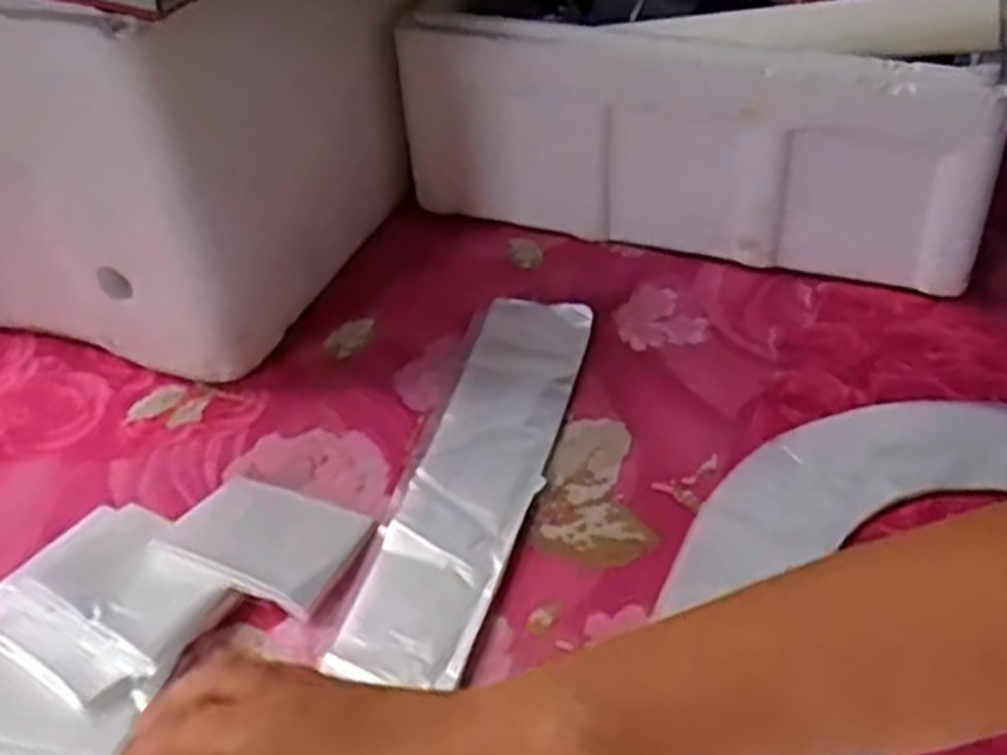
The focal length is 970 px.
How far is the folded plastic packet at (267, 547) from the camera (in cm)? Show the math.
Endpoints: (193, 506), (343, 575)
Actual size ≈ 8.2 cm
Size in the image = √((343 - 193)² + (575 - 506)²) = 165 px
Distance from the camera = focal length · actual size / size in the image = 970 · 8.2 / 165 = 48.2 cm
